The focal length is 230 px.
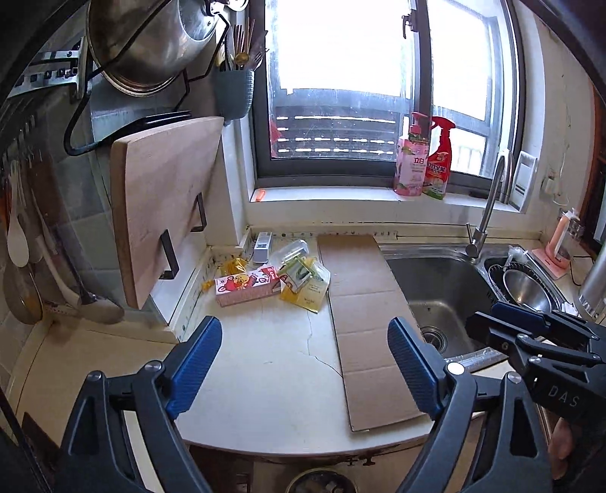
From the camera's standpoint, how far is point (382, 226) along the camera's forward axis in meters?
0.66

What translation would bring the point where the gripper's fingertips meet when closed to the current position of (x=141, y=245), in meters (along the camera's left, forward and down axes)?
(0.189, 0.098, -0.048)

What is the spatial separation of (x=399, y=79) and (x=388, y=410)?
0.87 meters

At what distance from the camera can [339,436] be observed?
256mm

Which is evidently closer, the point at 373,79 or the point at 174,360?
the point at 174,360

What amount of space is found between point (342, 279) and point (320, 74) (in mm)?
612

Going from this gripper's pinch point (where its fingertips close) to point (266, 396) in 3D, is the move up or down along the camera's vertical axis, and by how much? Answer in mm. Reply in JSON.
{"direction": "down", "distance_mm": 179}

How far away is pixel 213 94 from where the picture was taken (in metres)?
0.36

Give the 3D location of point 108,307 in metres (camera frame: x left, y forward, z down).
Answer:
(0.356, 0.313, 0.092)

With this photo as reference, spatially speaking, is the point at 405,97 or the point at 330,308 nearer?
the point at 330,308

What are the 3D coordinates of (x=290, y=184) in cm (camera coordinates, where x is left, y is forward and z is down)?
(3.3, 70.3, -22.8)

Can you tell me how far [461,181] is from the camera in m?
0.70

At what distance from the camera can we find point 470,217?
65.3 cm

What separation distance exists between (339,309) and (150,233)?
0.35 m

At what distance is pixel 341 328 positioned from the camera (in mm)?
408

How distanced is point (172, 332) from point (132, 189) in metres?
0.28

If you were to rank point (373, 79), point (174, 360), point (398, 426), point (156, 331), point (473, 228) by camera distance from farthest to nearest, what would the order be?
point (473, 228)
point (373, 79)
point (156, 331)
point (398, 426)
point (174, 360)

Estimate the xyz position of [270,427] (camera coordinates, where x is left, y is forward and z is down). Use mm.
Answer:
(44, 270, 244)

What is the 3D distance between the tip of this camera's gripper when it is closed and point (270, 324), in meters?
0.32

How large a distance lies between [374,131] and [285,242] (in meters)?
0.47

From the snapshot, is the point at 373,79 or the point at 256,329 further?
the point at 373,79

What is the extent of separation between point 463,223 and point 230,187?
2.434 feet

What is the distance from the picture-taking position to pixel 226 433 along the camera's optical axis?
0.26m

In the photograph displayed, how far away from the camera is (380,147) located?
0.69 m

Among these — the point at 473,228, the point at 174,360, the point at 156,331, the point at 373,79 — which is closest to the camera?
the point at 174,360

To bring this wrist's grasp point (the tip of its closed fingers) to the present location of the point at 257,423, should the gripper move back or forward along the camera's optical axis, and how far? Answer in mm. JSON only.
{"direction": "forward", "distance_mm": 144}

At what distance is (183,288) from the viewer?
0.45m
